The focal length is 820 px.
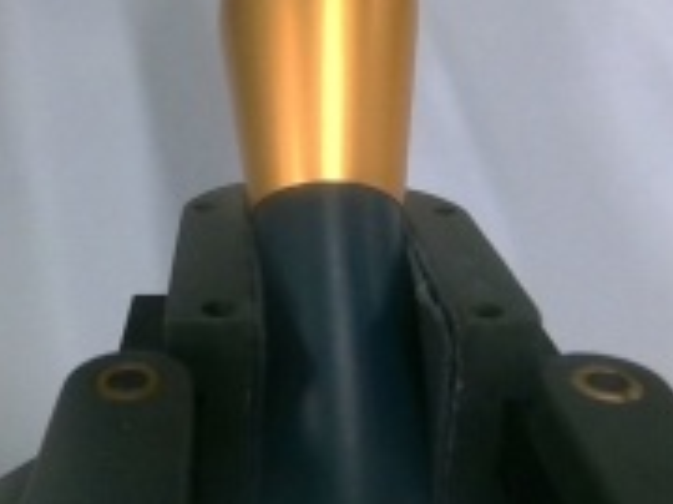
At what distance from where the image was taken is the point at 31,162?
19.4 centimetres

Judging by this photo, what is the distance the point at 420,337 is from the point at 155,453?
3.1 centimetres

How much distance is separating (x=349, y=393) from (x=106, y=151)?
0.451ft

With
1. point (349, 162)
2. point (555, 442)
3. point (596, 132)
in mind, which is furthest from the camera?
point (596, 132)

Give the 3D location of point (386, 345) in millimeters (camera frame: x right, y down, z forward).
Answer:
(5, 9, 80)

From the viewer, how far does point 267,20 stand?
8.6 centimetres

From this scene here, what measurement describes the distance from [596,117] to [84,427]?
0.17 meters

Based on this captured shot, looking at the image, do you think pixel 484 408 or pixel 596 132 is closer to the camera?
pixel 484 408

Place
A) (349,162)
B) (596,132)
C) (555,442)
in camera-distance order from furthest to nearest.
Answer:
(596,132) → (349,162) → (555,442)

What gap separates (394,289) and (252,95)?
1.05 inches

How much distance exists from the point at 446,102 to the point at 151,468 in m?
0.16

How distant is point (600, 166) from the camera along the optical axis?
19.5 cm

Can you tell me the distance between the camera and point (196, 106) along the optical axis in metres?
0.20

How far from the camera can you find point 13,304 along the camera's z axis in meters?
0.18

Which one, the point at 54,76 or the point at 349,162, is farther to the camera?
the point at 54,76

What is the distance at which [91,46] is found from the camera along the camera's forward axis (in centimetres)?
20.4

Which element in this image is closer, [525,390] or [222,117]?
[525,390]

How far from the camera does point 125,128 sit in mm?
197

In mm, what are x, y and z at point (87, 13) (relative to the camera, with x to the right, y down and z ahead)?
(-66, -64, 208)

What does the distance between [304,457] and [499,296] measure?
23 mm

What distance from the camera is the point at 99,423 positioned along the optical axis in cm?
6.2

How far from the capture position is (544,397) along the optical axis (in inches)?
2.75

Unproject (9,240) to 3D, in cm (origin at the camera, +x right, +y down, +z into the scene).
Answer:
(-7.9, -0.3, 18.8)
